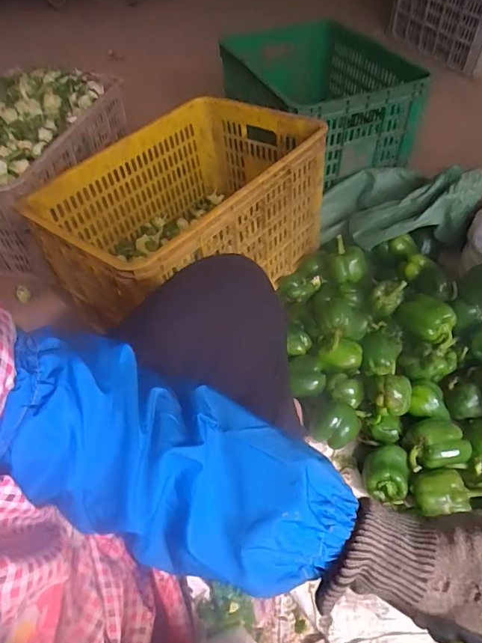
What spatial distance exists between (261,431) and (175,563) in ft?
0.364

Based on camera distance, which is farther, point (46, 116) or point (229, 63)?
point (229, 63)

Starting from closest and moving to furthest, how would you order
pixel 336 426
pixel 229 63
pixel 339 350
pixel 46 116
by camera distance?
1. pixel 336 426
2. pixel 339 350
3. pixel 46 116
4. pixel 229 63

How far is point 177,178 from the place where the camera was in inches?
43.72

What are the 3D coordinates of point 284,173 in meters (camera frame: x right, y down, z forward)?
(0.080, -0.274, 0.838)

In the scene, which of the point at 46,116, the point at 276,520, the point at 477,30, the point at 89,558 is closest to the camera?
the point at 276,520

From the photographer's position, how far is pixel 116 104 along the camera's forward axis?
1.189 m

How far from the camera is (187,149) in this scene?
1.093m

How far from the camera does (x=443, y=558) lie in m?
0.274

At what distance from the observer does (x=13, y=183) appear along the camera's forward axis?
0.885 meters

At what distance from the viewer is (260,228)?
2.847 ft

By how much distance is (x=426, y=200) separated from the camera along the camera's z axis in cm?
95.8

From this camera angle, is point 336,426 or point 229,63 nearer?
point 336,426

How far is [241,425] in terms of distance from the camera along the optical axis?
0.988ft

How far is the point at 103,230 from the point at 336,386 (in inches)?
23.48

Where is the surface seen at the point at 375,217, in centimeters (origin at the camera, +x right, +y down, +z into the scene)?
(30.3, -23.4, 103.0)

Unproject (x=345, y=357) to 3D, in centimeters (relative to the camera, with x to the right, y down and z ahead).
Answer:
(19.8, 6.8, 86.4)

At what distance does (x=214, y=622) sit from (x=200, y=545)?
456 millimetres

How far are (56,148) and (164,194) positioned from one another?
260 mm

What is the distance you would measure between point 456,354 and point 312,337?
267 millimetres

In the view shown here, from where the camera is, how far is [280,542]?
0.277 metres

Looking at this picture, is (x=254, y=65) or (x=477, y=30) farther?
(x=477, y=30)

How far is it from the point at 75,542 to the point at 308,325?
26.29 inches
